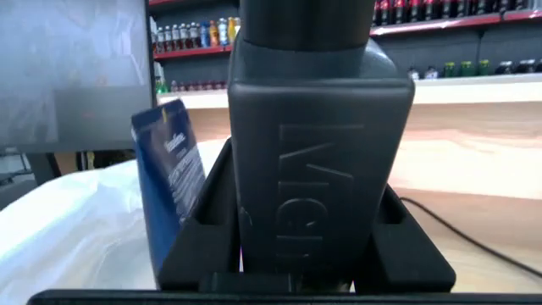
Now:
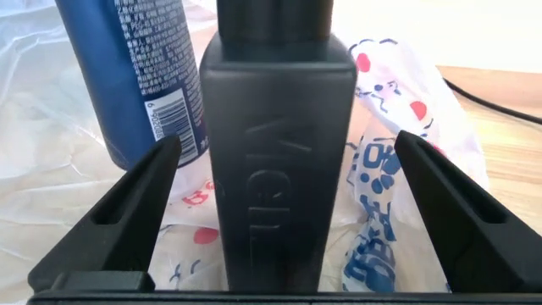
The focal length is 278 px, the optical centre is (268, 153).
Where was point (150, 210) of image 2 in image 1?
on the gripper
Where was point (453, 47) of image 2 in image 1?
[458, 188]
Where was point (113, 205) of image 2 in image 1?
on the gripper
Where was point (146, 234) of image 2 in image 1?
on the gripper
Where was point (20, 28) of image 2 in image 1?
[119, 242]
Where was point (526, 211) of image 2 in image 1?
out of view
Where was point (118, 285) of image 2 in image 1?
on the gripper
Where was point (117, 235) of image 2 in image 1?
on the gripper
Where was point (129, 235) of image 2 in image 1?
on the gripper
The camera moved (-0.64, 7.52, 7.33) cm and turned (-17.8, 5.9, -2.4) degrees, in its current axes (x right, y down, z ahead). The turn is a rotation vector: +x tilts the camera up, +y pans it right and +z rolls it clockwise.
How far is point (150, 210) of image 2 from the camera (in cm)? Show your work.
Match in image 1: it moves with the camera, so can't triangulate
Estimated depth ≈ 8.9 cm
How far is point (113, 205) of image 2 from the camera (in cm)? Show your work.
Match in image 1: it moves with the camera, so can't triangulate
Estimated depth ≈ 8.1 cm
